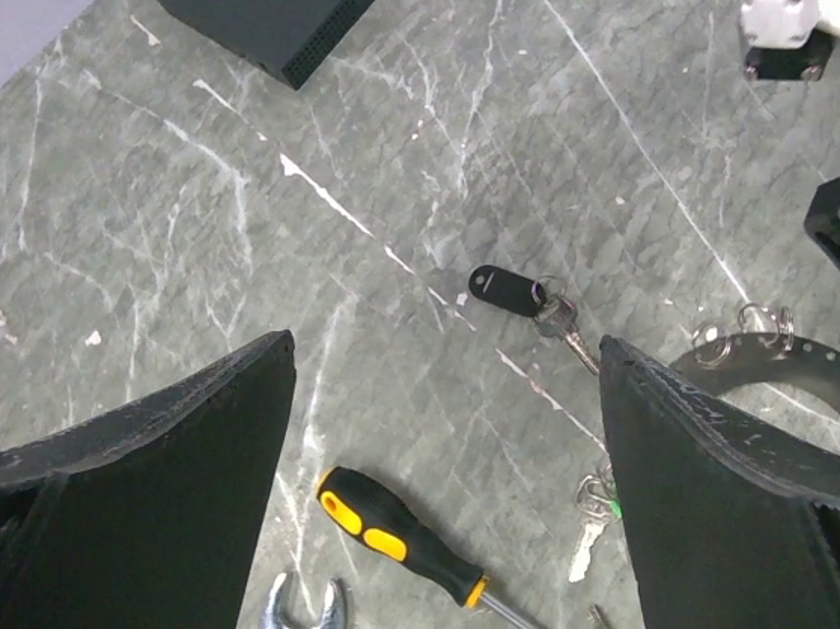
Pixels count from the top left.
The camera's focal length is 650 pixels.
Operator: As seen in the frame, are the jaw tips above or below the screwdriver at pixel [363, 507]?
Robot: The jaw tips appear above the screwdriver at pixel [363, 507] in the frame.
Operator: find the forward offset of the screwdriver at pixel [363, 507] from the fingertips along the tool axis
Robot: About 3.5 cm along the axis.
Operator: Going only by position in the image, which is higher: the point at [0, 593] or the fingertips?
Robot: In the image, the fingertips appear higher than the point at [0, 593].
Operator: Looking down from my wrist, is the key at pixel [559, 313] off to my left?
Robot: nope
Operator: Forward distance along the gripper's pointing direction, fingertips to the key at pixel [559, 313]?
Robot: 13.6 cm more.
